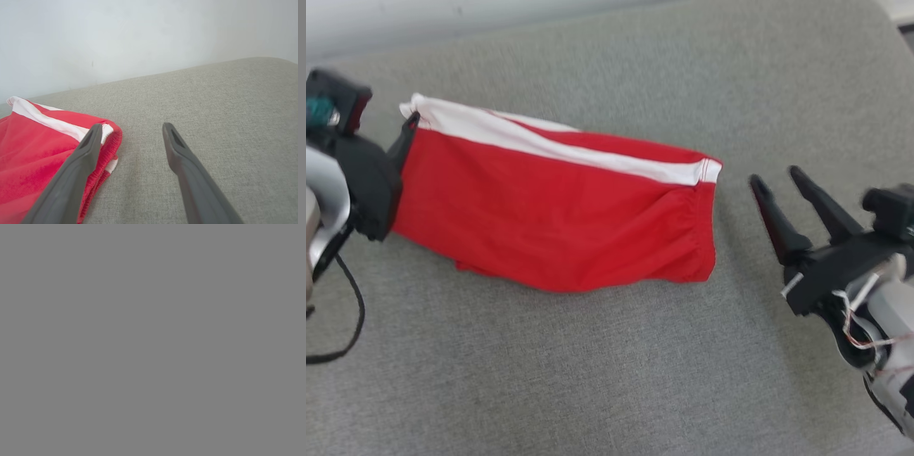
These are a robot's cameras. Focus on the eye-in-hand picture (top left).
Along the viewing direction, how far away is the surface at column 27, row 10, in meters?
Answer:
About 0.391 meters.
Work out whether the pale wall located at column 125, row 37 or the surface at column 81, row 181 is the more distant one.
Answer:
The pale wall located at column 125, row 37.
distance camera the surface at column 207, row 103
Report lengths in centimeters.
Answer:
About 23.6 centimeters.
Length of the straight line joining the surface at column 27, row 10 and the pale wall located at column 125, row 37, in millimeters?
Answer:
About 269 millimeters.
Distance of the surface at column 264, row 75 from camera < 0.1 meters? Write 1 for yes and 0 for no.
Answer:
0
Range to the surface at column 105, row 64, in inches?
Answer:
About 19.0 inches.
